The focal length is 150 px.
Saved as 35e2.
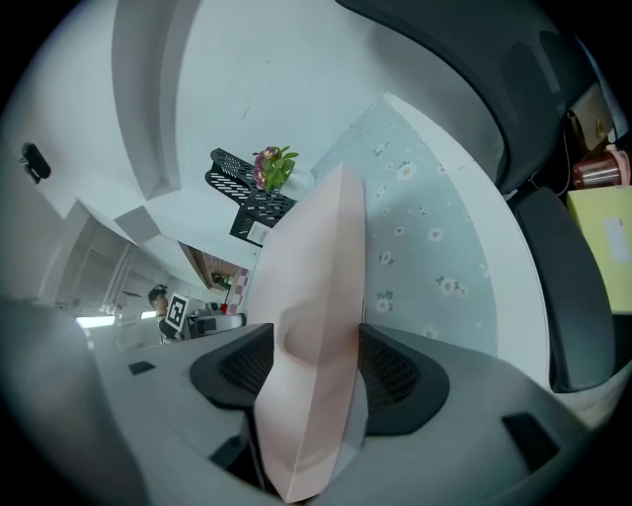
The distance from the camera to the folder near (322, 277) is 10.3 centimeters.
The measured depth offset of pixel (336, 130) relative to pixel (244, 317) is 15.2 centimeters.
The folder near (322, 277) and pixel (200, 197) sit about 96.8 centimeters from each other.
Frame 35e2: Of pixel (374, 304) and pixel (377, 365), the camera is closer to pixel (377, 365).
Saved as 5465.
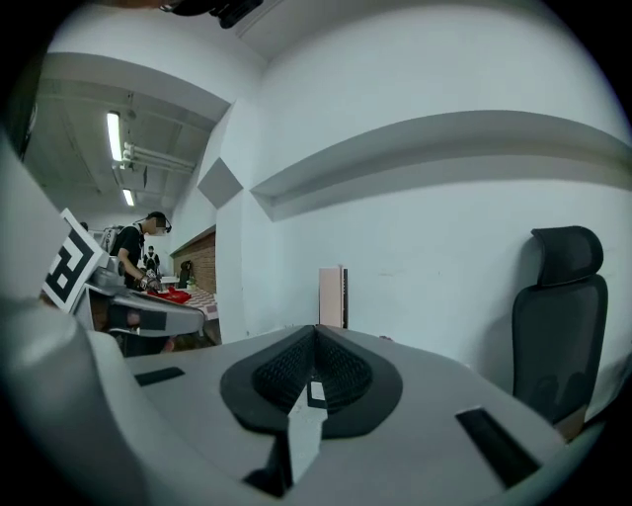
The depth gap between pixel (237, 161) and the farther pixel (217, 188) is 10.4 centimeters.
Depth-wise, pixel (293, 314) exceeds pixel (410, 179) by 27.7 centimeters.
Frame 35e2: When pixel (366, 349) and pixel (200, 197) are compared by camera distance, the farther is pixel (200, 197).
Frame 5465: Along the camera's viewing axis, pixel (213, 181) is 73.2 centimeters out.
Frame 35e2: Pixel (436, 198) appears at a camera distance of 9.0 centimeters.
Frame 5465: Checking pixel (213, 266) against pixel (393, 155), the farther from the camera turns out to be pixel (213, 266).
